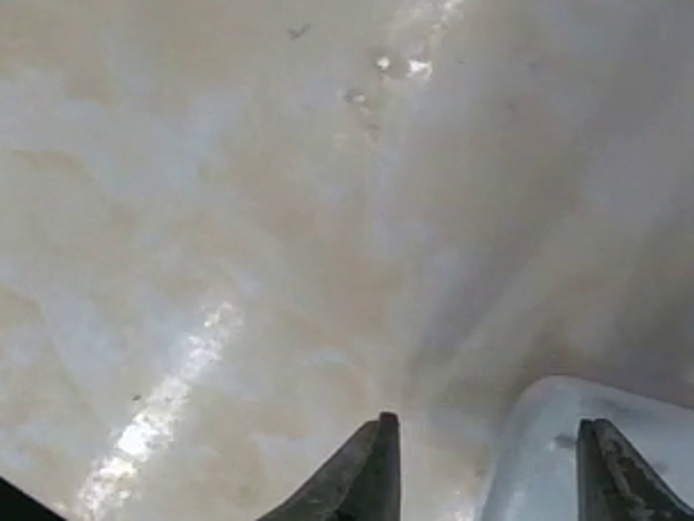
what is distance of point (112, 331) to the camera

17.1cm

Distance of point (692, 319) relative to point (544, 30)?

4.7cm

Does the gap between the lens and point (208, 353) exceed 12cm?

yes

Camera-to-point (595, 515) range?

11.8cm

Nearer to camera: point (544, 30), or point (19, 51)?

point (544, 30)

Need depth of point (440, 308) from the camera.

15.0cm

